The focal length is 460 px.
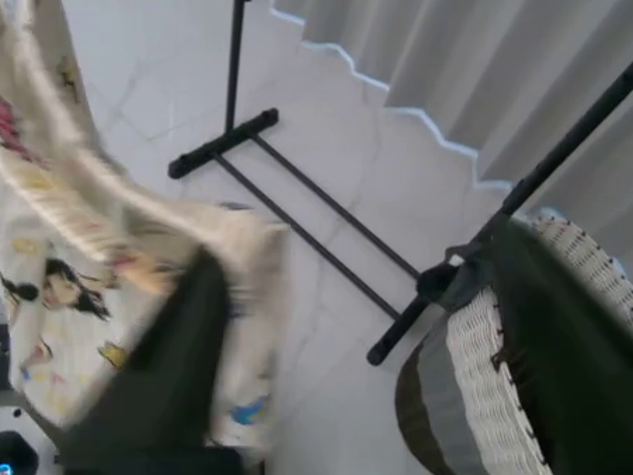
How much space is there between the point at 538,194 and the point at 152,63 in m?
1.278

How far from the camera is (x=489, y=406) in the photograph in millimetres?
669

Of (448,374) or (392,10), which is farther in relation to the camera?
(392,10)

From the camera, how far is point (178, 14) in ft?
5.280

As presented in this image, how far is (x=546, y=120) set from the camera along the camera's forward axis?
1267 mm

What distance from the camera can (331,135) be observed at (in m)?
1.462

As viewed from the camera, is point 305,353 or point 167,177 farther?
point 167,177

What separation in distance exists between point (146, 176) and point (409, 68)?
2.910 feet

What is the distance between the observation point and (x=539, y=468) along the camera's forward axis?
58.1 cm

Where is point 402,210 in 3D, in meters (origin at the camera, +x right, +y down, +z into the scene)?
(0.259, -0.082, 1.358)

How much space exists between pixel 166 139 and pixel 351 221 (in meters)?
0.573

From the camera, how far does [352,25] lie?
1593 mm

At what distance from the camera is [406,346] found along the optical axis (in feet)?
3.644

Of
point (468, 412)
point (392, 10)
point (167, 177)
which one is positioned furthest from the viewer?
point (392, 10)

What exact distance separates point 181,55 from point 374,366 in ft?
3.785

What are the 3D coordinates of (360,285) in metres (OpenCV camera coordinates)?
(0.113, 0.126, 1.170)

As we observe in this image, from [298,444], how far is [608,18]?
1.203m

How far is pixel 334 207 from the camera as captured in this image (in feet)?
4.238

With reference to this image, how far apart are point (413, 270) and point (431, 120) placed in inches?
24.51

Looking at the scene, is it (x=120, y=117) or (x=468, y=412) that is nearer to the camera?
(x=468, y=412)

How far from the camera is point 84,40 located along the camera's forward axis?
143.1 cm

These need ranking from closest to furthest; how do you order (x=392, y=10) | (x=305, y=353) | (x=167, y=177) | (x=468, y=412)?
(x=468, y=412) < (x=305, y=353) < (x=167, y=177) < (x=392, y=10)

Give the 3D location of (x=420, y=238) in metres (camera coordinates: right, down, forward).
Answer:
(0.304, 0.002, 1.314)
